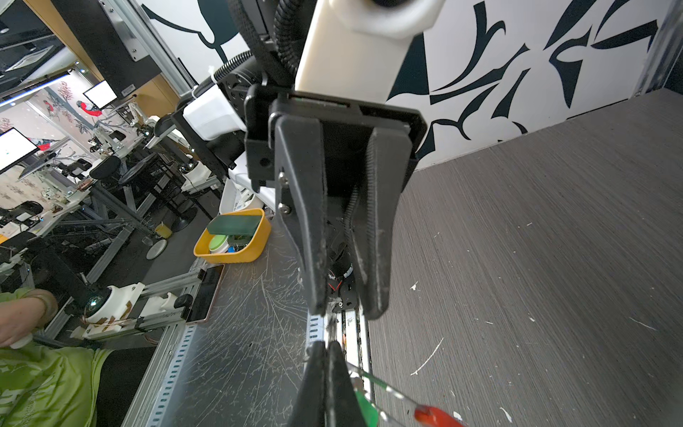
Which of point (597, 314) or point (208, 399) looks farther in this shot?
point (208, 399)

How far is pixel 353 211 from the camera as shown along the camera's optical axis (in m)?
0.148

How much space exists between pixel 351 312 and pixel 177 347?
471 mm

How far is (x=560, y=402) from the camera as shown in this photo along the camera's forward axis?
1.000ft

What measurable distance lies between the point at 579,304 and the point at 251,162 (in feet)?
1.628

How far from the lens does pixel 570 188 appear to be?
469mm

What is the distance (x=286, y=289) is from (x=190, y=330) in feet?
0.950

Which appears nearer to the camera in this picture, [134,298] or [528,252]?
[528,252]

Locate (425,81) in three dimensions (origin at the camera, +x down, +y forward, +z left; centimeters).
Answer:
(-30.8, 58.6, -24.6)

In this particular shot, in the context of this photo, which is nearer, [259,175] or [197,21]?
[259,175]

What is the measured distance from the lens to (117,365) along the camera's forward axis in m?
0.714

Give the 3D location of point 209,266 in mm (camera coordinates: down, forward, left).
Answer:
(151, 769, 372)

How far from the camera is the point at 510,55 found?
54.5cm

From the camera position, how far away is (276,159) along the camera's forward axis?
125mm

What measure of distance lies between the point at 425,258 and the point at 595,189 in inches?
12.96

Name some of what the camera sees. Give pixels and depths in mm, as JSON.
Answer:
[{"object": "green key", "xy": [366, 407], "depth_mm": 63}]

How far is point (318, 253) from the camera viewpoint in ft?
0.310

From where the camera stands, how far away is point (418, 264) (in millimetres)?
498
